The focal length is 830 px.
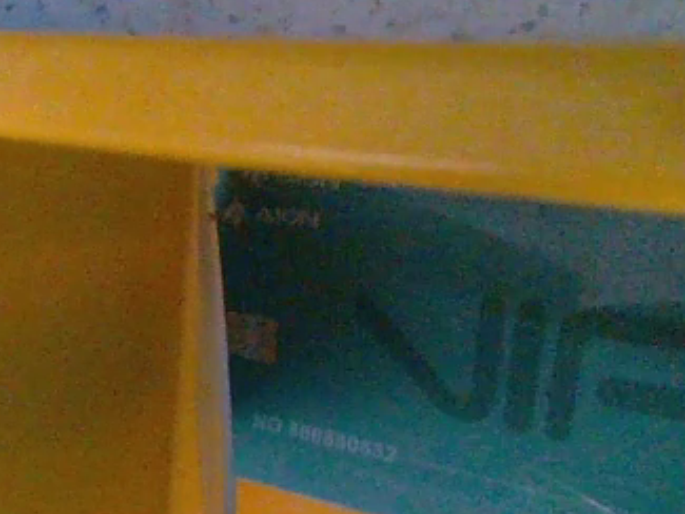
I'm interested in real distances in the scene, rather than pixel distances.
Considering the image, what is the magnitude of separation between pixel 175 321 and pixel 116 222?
0.028m

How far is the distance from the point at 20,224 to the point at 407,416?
0.067m

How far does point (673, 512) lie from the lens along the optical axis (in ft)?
0.393

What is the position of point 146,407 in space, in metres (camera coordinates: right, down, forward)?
(-0.037, 0.029, 0.153)

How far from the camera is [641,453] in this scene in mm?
120

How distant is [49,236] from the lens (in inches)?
4.83

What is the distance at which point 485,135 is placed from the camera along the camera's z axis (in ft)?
0.190

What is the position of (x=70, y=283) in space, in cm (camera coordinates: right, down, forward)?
(-4.4, 0.4, 12.9)

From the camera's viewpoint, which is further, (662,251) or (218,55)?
(662,251)

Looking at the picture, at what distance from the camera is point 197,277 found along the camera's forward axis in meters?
0.153

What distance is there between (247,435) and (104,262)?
41 millimetres

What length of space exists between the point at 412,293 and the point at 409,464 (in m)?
0.028

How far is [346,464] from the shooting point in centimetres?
13.9

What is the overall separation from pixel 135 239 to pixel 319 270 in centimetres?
3.3

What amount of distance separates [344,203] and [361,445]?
4.0 cm

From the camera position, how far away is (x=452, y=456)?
131 mm

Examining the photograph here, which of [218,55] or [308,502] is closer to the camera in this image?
[218,55]

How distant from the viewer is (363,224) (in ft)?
0.442

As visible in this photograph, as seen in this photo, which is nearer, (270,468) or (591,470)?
(591,470)

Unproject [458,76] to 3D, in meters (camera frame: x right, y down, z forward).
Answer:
(0.008, -0.012, 0.059)

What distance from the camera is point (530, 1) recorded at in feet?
0.436

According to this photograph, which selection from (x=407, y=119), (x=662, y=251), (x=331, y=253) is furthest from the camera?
(x=331, y=253)

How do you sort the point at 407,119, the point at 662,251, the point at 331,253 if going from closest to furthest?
the point at 407,119, the point at 662,251, the point at 331,253
